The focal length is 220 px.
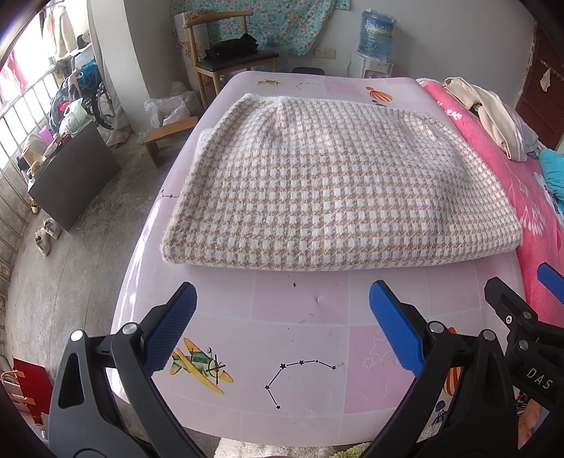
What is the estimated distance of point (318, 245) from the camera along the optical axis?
0.201 metres

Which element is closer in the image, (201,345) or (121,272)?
(201,345)

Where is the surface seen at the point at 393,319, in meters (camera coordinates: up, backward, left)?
(-0.040, -0.079, -0.048)

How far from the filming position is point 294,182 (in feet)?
0.775

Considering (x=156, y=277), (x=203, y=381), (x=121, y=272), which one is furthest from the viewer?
(x=121, y=272)

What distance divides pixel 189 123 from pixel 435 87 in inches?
41.37

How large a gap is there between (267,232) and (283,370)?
0.136 meters

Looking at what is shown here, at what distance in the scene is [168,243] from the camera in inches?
7.83

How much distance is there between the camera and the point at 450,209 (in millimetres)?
198

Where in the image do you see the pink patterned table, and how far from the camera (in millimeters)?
(300, 338), 187 millimeters

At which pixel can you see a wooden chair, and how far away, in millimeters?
[229, 63], 836 millimeters

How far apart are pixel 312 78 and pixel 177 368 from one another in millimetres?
685

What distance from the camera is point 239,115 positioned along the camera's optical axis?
30.2cm

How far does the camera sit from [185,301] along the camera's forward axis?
0.094m

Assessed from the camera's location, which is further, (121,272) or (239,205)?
(121,272)

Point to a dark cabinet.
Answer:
(74, 180)

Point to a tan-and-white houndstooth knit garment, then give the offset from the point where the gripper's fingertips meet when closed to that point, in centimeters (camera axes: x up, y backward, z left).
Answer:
(317, 190), offset (7.2, -9.9, -3.8)

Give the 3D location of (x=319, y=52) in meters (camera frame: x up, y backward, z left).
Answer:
(1.366, -1.291, -0.288)

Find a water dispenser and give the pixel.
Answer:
[375,39]

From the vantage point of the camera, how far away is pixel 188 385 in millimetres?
158

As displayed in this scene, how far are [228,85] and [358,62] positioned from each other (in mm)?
1321

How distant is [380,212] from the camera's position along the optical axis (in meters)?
0.207
